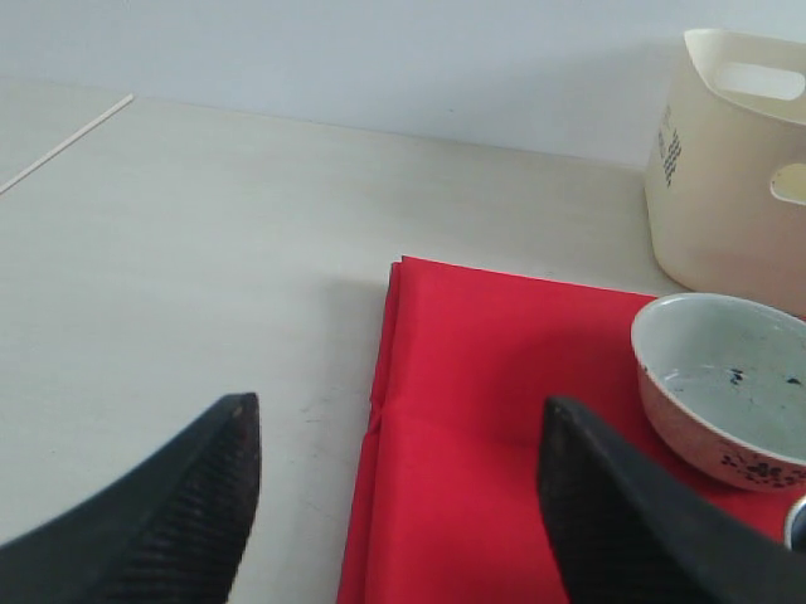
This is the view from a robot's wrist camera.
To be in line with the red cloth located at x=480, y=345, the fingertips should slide 4.7 cm right.
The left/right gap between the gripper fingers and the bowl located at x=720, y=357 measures 18.6 cm right.
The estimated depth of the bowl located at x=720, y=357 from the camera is 36.6 cm.
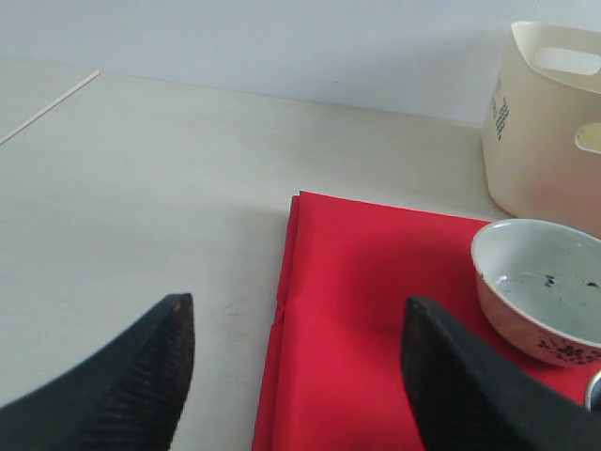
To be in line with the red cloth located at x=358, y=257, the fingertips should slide 4.7 cm right.
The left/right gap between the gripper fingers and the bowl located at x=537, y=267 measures 18.6 cm right.
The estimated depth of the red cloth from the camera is 37.6 cm.
